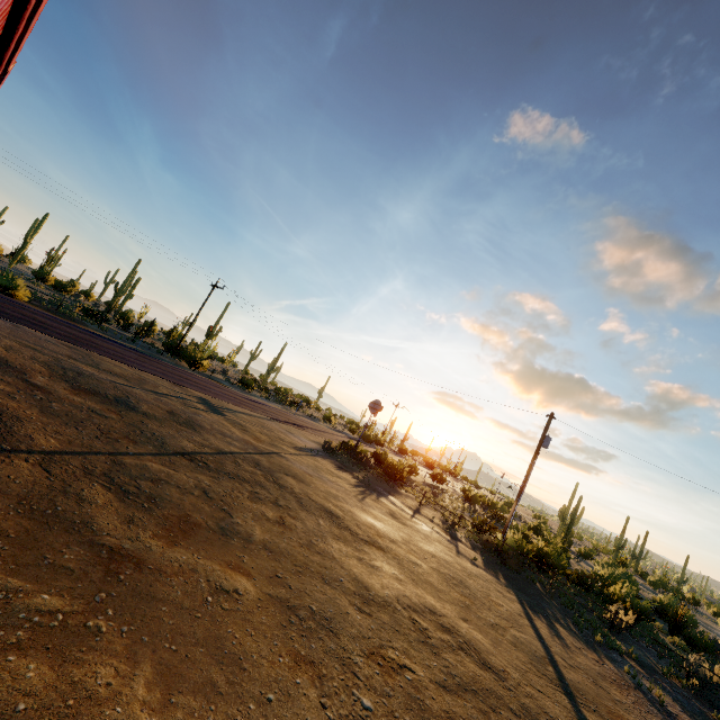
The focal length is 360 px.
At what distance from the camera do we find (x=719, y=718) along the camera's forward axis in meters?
10.9

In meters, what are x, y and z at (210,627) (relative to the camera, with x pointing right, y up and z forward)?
(-1.91, -3.42, 4.61)

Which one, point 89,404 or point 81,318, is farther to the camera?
point 81,318

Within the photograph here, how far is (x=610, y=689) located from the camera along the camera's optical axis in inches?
359

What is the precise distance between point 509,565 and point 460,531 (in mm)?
3583

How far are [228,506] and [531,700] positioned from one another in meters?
7.02

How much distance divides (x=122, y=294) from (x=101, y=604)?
48276 mm

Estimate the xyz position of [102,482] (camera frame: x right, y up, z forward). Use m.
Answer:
(-4.78, -2.27, 6.69)

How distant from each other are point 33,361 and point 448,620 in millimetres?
13694

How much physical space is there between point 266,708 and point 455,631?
5.34m

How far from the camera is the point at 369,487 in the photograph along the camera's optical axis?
752 inches

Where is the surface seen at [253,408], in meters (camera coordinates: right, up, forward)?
(-7.52, -3.46, 25.45)

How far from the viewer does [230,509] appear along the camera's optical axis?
818 cm

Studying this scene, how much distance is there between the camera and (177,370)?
2528cm

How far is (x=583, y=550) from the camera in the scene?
4447cm

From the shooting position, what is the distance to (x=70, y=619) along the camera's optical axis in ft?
12.3

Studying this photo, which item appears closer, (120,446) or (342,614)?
(342,614)

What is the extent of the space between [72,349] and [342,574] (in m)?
14.8

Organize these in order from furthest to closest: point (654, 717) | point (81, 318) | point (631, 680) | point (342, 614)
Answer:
1. point (81, 318)
2. point (631, 680)
3. point (654, 717)
4. point (342, 614)

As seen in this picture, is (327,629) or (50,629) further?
(327,629)

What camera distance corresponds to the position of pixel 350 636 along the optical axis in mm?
5793

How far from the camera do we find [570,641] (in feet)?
36.6

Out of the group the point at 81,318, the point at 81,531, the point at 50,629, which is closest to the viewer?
the point at 50,629
